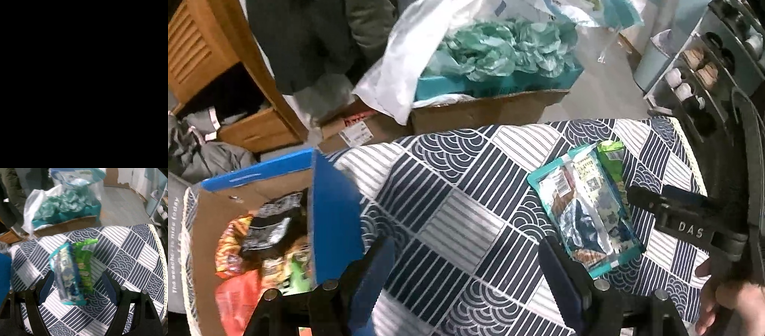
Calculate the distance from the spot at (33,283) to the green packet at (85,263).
About 0.185 metres
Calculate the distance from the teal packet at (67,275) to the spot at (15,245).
About 0.972 metres
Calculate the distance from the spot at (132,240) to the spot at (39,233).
About 0.433 metres
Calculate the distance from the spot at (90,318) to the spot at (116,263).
About 0.177 metres
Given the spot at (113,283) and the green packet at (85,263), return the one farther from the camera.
The green packet at (85,263)
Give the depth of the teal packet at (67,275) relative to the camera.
About 0.165 metres
